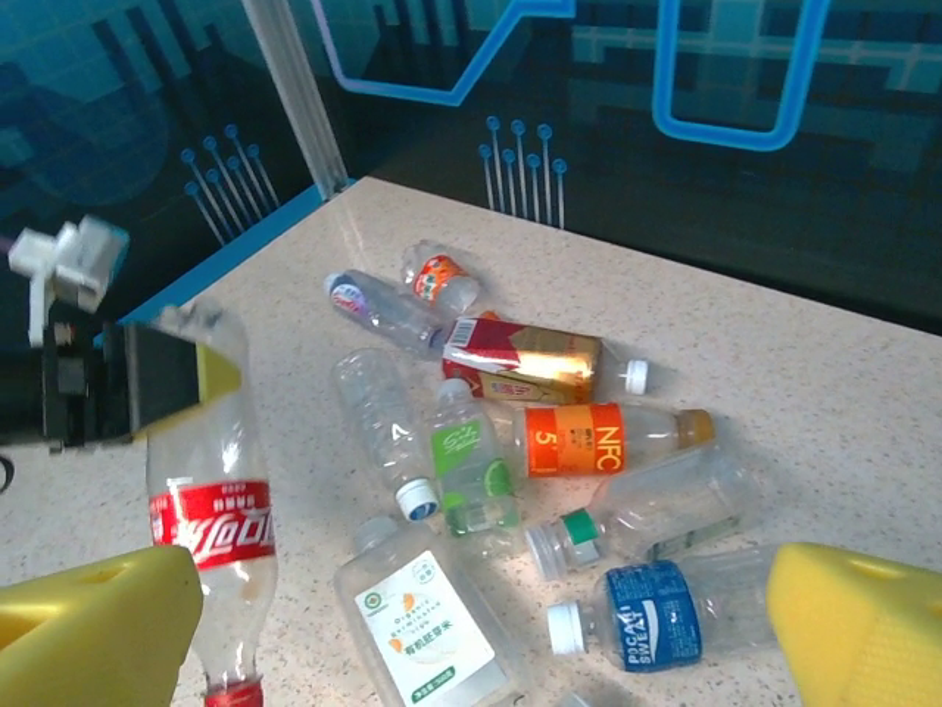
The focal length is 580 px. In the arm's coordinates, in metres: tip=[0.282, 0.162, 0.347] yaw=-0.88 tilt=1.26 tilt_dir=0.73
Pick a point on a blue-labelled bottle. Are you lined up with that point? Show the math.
Blue-labelled bottle: pixel (663, 610)
Spot straight below the gripper: below the picture
Offset right in the picture ≈ 0.072 m
Offset up in the picture ≈ 0.097 m
Picture right, in the arm's axes = (cos(yaw), sin(yaw)) = (cos(-0.88), sin(-0.88)) = (0.637, -0.771)
Picture up, in the arm's axes = (-sin(yaw), cos(yaw)) = (0.771, 0.637)
Move = offset right × picture right + offset up × picture up = 0.072 × (0.637, -0.771) + 0.097 × (0.771, 0.637) = (0.121, 0.006) m
New position = tip + move = (0.282, 0.162) + (0.121, 0.006) = (0.403, 0.168) m
Distance to move = √(0.121² + 0.006²) = 0.121 m
Lined up (within 0.02 m)? 0.121 ≥ 0.02, so no
